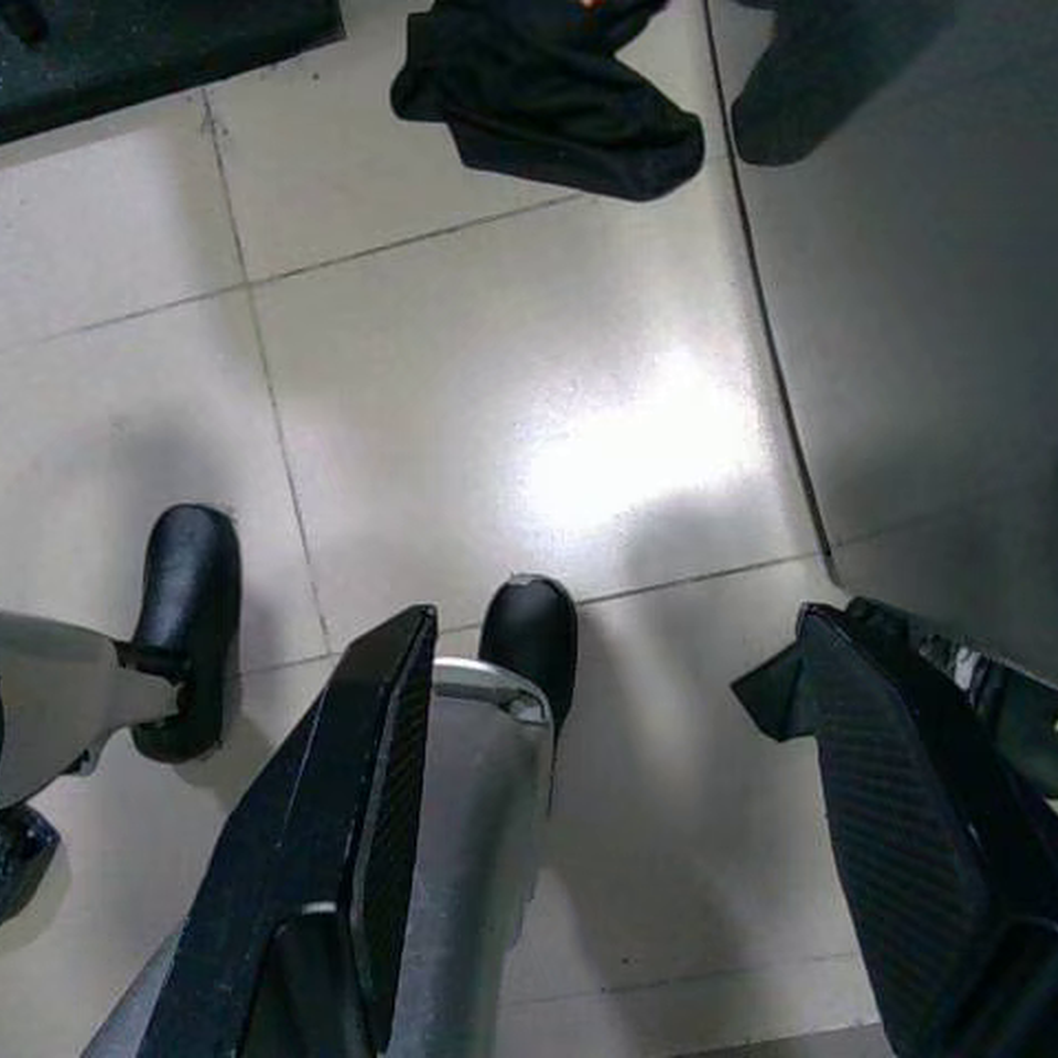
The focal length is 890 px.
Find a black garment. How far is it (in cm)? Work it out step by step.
Position in the image: (534, 93)
Edges: (393, 100), (668, 100)
Apparent span = 668 − 393 = 275 px
True span ≈ 20.4 cm
Depth = focal length × true span / apparent span = 890 × 20.4 / 275 = 66.0 cm
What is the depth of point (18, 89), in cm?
66.2
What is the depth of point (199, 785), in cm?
69.4
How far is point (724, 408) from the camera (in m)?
0.633
